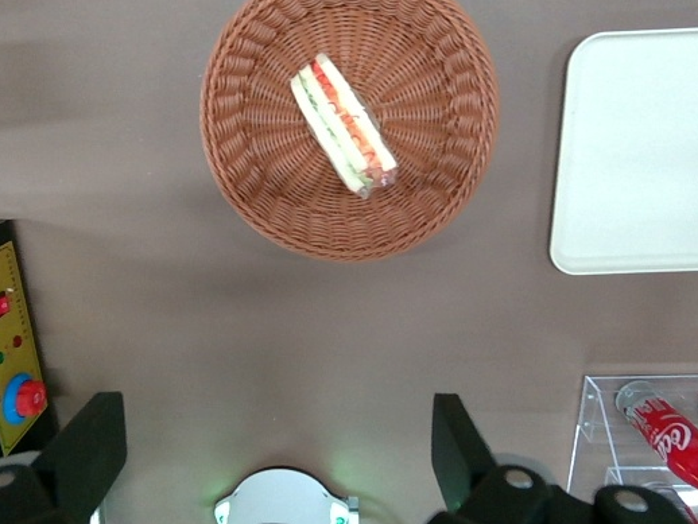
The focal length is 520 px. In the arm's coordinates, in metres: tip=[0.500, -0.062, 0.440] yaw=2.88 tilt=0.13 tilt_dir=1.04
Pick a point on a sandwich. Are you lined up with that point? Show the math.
Sandwich: at (345, 125)
Spot straight below the gripper: (321, 168)
Error right in the picture ≈ 0.024 m
Error up in the picture ≈ 0.052 m
Picture right, in the arm's axes = (cos(yaw), sin(yaw)) = (cos(2.88), sin(2.88)) = (-0.966, 0.259)
Picture up, in the arm's axes = (-sin(yaw), cos(yaw)) = (-0.259, -0.966)
Move = error right · picture right + error up · picture up = 0.024 · (-0.966, 0.259) + 0.052 · (-0.259, -0.966) = (-0.037, -0.044) m
Target = tip + move = (0.500, -0.062) + (-0.037, -0.044) = (0.463, -0.106) m
Distance to move = √((-0.037)² + (-0.044)²) = 0.057 m
Lined up (within 0.02 m)? 0.057 ≥ 0.02, so no
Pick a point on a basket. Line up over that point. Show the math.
Basket: at (252, 159)
Spot straight below the gripper: (321, 168)
Error right in the picture ≈ -0.075 m
Error up in the picture ≈ 0.009 m
Picture right, in the arm's axes = (cos(yaw), sin(yaw)) = (cos(2.88), sin(2.88)) = (-0.966, 0.259)
Picture up, in the arm's axes = (-sin(yaw), cos(yaw)) = (-0.259, -0.966)
Move = error right · picture right + error up · picture up = -0.075 · (-0.966, 0.259) + 0.009 · (-0.259, -0.966) = (0.070, -0.028) m
Target = tip + move = (0.500, -0.062) + (0.070, -0.028) = (0.570, -0.090) m
Distance to move = √(0.070² + (-0.028)²) = 0.075 m
Already lined up (within 0.02 m)? 0.075 ≥ 0.02, so no
